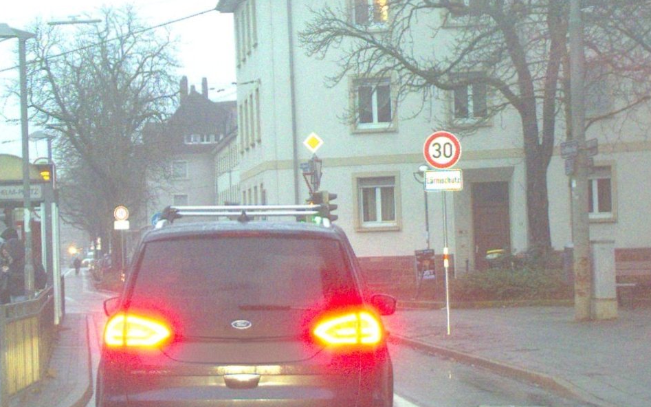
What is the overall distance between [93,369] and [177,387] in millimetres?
2750

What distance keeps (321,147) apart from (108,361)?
185ft

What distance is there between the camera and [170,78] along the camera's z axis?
1671cm

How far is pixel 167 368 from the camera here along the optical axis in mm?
13644

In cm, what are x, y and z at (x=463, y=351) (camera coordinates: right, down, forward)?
(190, 202, 3236)

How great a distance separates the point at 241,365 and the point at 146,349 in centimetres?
57

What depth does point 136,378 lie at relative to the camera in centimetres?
1624

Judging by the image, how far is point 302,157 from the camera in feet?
239

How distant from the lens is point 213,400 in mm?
13539

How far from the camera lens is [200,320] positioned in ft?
44.5

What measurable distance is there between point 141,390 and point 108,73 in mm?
2230

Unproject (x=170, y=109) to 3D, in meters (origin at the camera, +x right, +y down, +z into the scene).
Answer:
(-1.11, -0.67, 16.77)

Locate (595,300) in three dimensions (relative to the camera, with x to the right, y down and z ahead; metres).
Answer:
(4.47, 1.60, 39.05)

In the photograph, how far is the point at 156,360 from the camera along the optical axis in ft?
53.4

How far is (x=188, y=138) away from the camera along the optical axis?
45.2 feet

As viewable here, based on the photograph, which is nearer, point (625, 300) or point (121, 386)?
point (121, 386)

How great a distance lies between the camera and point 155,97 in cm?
1678

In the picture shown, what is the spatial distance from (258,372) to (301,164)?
194 ft

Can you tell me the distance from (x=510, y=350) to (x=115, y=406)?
56.6ft
